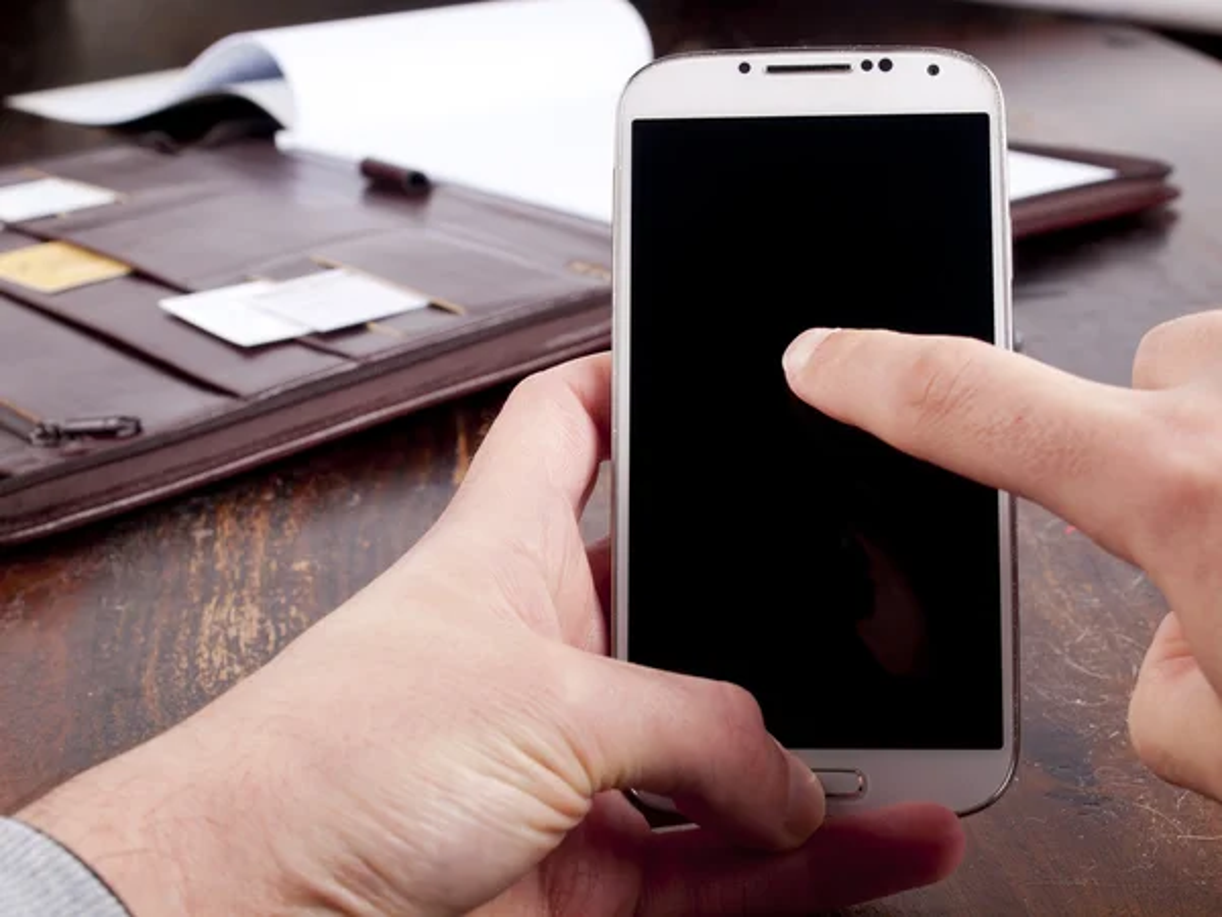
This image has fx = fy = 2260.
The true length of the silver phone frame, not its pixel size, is 134 mm.
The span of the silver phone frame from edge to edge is 72 mm.
